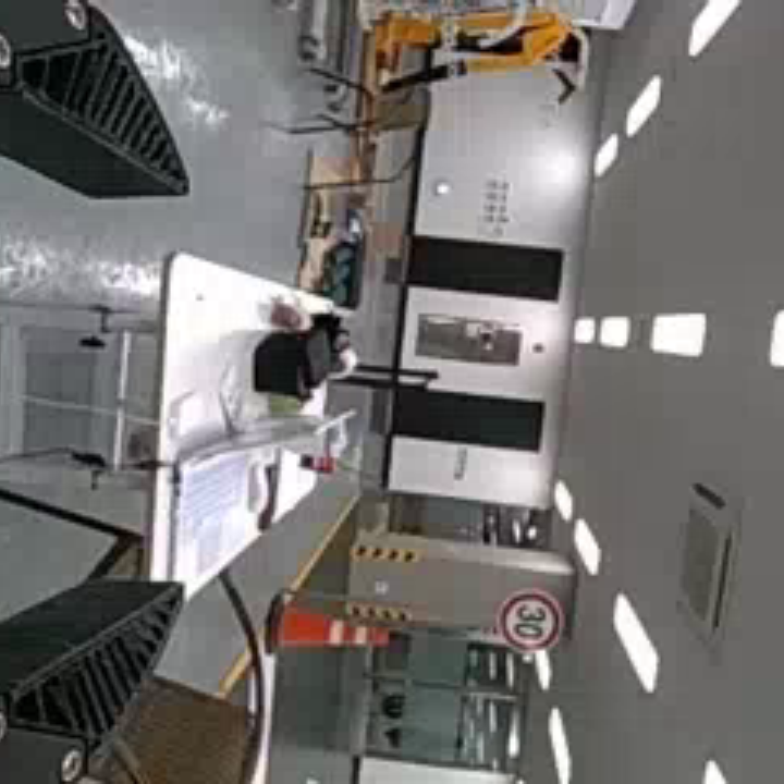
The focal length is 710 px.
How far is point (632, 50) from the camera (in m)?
7.694
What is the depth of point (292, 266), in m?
4.258
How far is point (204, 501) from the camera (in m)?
1.274
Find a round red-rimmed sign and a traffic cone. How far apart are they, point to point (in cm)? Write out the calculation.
Round red-rimmed sign: pixel (530, 612), depth ≈ 510.8 cm
Traffic cone: pixel (308, 628), depth ≈ 477.3 cm
Offset in the image plane ≈ 154.2 cm
Depth offset = 510.8 - 477.3 = 33.5 cm
Total distance = √(offset in the image plane² + depth offset²) = √(154.2² + 33.5²) = 157.8 cm
